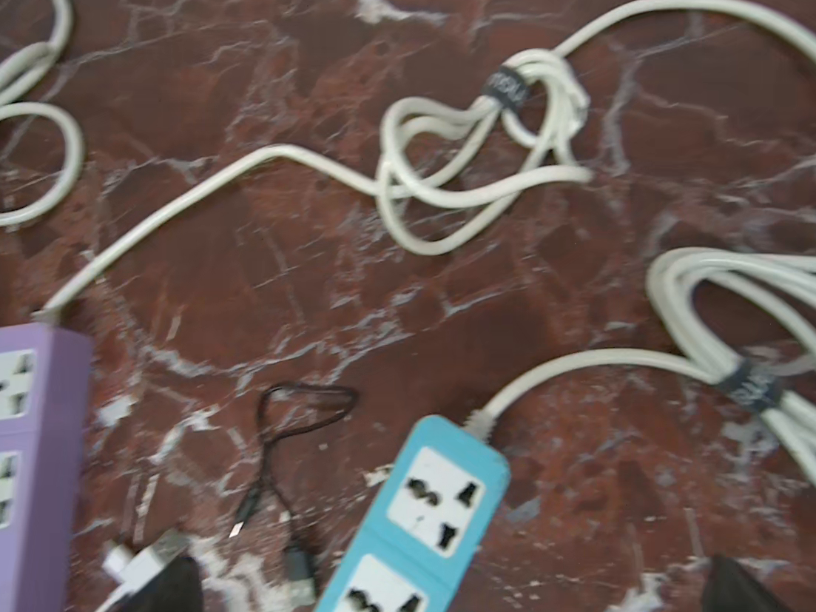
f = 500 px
Input: Does this frame include the blue power strip? Write 1 for yes and 0 for no.
Output: 1
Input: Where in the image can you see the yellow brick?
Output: No yellow brick visible
